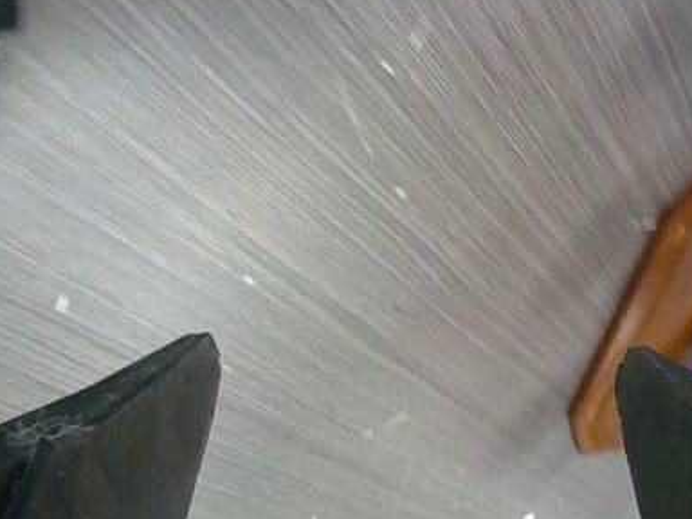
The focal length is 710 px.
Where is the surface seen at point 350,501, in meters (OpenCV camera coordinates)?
(0.003, 0.138, 0.401)

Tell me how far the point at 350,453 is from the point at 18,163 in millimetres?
221

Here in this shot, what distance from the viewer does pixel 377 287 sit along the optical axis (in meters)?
0.324

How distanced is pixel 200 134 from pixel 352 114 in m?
0.057

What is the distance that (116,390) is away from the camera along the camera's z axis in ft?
0.366

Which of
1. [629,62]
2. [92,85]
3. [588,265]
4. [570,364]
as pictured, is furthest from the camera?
[570,364]

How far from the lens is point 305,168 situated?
279mm

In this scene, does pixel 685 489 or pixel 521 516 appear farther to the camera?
pixel 521 516

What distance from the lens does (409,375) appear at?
364 mm

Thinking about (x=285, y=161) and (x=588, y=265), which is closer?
(x=285, y=161)

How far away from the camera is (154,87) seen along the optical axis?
9.54 inches

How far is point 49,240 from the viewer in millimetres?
257

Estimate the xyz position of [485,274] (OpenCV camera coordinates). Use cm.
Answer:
(7.0, 0.8, 34.7)

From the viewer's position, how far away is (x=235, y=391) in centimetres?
32.5

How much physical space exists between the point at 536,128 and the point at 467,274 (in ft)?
0.255

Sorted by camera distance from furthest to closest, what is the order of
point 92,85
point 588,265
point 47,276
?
point 588,265
point 47,276
point 92,85

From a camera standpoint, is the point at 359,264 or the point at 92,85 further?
the point at 359,264

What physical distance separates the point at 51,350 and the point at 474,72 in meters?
0.197

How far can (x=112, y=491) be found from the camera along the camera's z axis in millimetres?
103

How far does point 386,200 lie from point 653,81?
0.144 meters

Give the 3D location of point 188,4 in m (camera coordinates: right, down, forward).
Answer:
(-0.050, -0.081, 0.232)

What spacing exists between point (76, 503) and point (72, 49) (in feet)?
0.565

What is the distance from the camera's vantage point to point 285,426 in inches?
13.72
